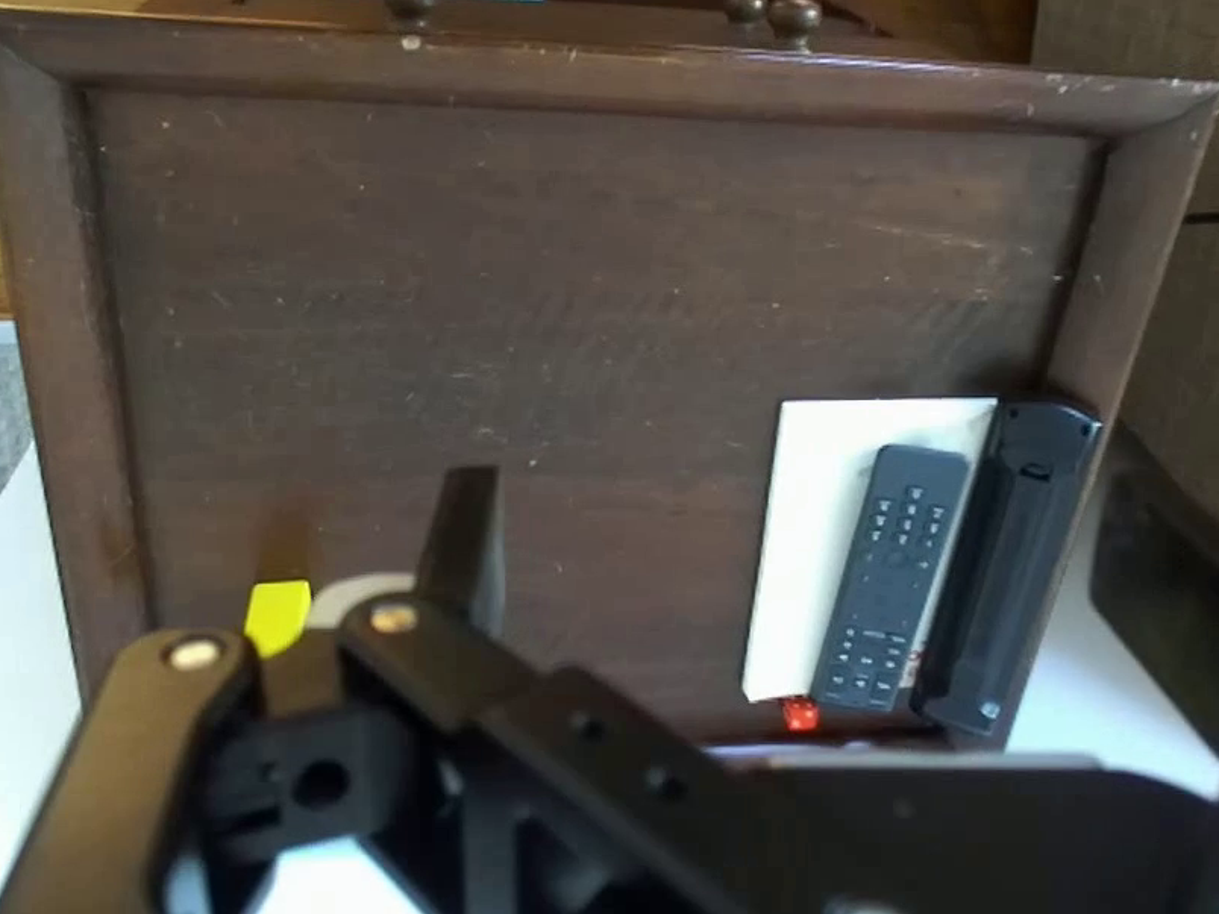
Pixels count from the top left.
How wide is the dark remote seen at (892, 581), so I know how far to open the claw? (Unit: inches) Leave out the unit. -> 1.9
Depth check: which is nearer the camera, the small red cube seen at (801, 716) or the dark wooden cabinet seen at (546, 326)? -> dark wooden cabinet
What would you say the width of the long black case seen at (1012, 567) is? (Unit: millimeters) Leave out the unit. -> 49
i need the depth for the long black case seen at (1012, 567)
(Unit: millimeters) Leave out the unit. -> 538
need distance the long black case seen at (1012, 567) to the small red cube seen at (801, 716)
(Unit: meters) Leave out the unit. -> 0.144
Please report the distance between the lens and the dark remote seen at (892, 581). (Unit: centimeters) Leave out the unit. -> 55.5
